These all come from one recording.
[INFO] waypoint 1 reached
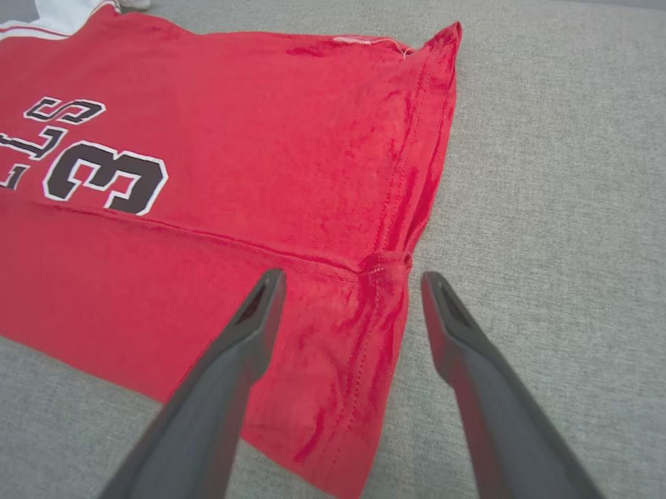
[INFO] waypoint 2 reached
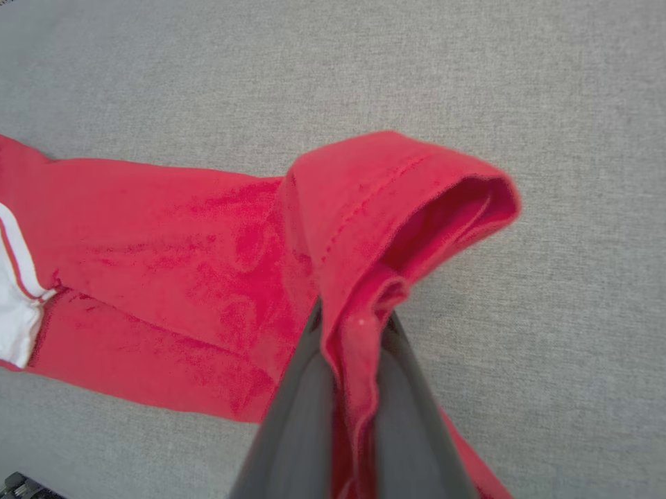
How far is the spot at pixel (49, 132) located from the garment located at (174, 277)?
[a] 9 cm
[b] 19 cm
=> [b]
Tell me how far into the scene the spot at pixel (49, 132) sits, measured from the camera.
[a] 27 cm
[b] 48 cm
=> [a]
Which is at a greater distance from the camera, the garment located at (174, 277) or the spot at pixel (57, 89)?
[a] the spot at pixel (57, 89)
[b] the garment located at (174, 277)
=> [a]
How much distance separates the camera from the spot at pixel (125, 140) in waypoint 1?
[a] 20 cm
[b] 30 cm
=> [a]
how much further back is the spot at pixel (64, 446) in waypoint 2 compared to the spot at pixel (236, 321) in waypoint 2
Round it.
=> 3 cm
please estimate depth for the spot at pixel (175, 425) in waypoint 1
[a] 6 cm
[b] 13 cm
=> [a]
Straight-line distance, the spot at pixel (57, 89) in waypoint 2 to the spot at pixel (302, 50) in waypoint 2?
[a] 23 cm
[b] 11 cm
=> [a]
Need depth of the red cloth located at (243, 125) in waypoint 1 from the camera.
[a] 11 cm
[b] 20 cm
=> [b]
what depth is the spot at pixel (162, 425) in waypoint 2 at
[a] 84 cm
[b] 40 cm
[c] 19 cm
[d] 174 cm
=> [c]
